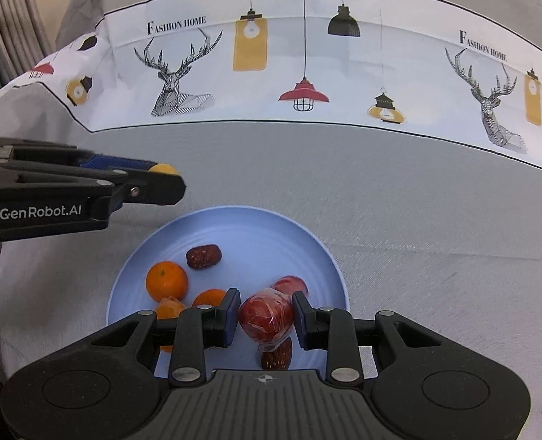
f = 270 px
how far is pixel (159, 439) from pixel (366, 89) in real life
Tell me briefly.
49.4 cm or so.
Depth ordering question: pixel (159, 439) in front of pixel (379, 205) relative to the camera? Yes or no?
yes
Compare the depth of pixel (104, 286) and pixel (86, 397). Which is farther? Answer in a sentence.
Pixel (104, 286) is deeper.
Range to pixel (187, 258)? Tell me briefly.
23.8 cm from the camera.
What's the camera's distance to pixel (366, 89)? Tell me briefly.
Roughly 40.7 cm.
How far is pixel (126, 45) from where the picture was taken? Answer in a sentence.
Pixel (126, 45) sits about 43.4 cm away.
